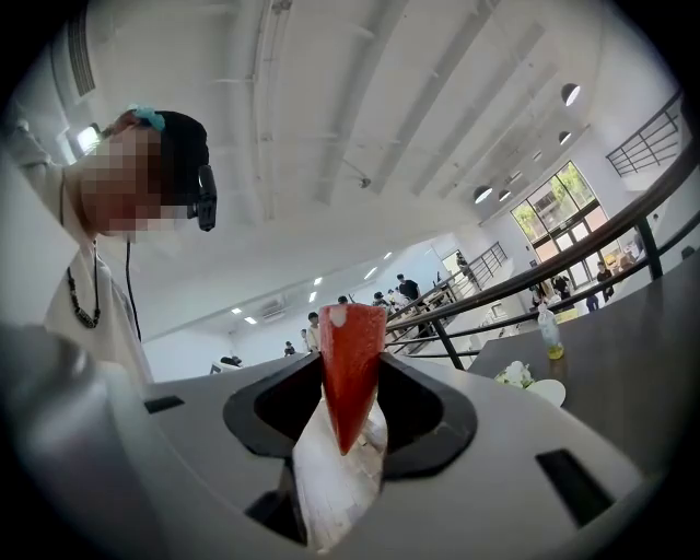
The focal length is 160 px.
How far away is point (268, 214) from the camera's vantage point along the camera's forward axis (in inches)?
100.39

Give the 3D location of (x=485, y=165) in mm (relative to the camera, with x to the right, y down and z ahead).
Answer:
(4341, -3523, 3855)

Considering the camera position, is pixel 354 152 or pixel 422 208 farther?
pixel 422 208

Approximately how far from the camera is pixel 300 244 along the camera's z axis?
2.806 metres

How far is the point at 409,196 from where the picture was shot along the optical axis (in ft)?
14.345

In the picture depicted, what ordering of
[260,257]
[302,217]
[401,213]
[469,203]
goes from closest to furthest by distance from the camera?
[260,257] < [302,217] < [401,213] < [469,203]

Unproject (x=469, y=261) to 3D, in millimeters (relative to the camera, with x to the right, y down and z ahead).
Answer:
(3760, -416, 4540)

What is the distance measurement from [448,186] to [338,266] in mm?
4551

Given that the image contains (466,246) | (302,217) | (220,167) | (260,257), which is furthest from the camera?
(466,246)

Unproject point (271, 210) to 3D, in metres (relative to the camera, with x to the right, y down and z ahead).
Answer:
(-1.298, -1.075, 2.507)

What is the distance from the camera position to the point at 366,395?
0.306ft

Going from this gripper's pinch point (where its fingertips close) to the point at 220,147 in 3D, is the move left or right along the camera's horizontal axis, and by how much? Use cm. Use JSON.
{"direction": "left", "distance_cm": 152.6}

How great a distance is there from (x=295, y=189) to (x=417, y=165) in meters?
3.001

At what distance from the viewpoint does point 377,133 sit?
235.4cm

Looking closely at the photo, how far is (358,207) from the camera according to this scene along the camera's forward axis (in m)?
3.585

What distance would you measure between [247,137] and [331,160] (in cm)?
143.4

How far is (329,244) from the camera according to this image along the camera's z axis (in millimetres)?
3006

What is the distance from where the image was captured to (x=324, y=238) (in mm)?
3004

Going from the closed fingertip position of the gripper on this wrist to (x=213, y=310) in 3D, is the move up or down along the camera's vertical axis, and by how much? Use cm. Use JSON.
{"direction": "down", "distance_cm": 45.6}

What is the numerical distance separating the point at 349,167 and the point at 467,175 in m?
4.160

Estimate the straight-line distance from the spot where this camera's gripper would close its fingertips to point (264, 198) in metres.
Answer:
2.752

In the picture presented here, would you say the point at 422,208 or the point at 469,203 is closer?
the point at 422,208

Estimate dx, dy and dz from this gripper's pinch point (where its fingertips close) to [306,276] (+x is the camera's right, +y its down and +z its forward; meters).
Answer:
(-0.696, -0.037, 2.542)

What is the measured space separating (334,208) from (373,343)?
3579 millimetres

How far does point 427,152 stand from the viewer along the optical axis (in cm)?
315.7

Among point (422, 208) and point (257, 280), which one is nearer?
point (257, 280)

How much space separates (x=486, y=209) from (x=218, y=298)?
8502mm
